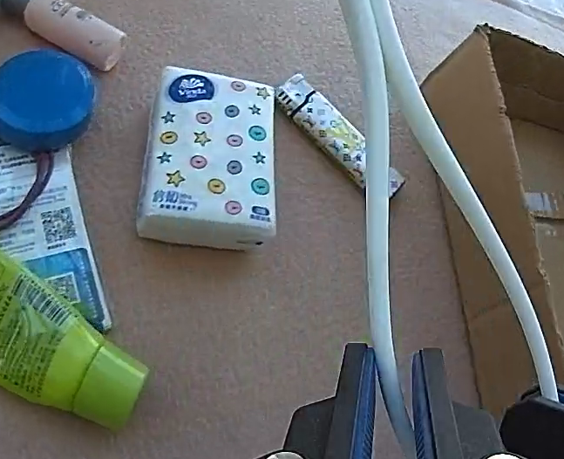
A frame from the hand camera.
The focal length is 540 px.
* **point (512,401) vs point (50,349) closest:** point (50,349)
* **point (481,328) camera distance:** 262 mm
* **point (79,120)-point (353,267) closer to camera:** point (79,120)
* **straight-line distance point (353,267) to point (481,328):** 76 mm
* **distance from point (159,457) to point (512,401):** 167 mm
